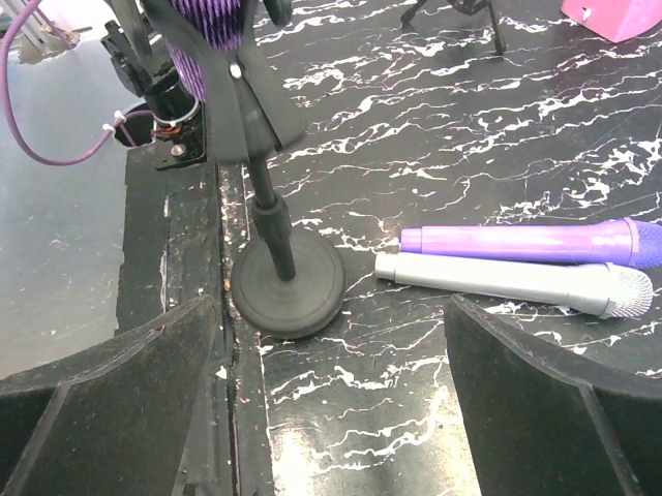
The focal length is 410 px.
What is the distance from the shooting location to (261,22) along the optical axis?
2.212 ft

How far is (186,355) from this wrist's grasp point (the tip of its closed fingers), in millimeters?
52

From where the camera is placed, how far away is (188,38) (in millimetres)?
135

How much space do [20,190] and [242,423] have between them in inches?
18.39

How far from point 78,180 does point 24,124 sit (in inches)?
7.41

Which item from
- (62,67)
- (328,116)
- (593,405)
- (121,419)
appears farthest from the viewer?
(62,67)

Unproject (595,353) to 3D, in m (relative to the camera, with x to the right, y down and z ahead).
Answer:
(0.231, 0.089, 0.351)

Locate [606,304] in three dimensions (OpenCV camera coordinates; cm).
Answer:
(23.0, 4.4, 33.6)

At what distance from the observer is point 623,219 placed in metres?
0.366

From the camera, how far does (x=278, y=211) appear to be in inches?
9.83

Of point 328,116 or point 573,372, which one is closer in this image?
point 573,372

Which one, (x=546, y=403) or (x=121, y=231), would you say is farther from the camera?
(x=121, y=231)

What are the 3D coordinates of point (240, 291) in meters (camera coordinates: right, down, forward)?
(-0.085, 0.037, 0.379)

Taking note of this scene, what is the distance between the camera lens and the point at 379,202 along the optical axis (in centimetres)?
46.2

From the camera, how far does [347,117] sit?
0.536 metres

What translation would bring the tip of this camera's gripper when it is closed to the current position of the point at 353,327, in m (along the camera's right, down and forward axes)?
(0.023, 0.053, 0.245)

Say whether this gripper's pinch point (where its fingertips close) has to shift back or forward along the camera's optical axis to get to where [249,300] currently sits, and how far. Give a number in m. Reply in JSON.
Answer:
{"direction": "forward", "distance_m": 0.224}

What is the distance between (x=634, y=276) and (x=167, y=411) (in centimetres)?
37.7

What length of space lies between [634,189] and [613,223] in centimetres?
9.4

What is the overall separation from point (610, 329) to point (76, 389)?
416 mm

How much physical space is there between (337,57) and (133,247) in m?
0.394

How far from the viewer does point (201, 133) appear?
21.85 inches

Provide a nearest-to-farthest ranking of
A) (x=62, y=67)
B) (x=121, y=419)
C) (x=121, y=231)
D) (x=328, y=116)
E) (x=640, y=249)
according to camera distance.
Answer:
(x=121, y=419) → (x=640, y=249) → (x=121, y=231) → (x=328, y=116) → (x=62, y=67)

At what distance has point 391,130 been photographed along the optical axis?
0.513 m

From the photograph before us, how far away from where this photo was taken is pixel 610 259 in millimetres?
360

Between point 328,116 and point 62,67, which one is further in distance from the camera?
point 62,67

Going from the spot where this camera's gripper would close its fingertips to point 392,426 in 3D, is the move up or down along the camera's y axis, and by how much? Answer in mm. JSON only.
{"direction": "down", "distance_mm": 130}
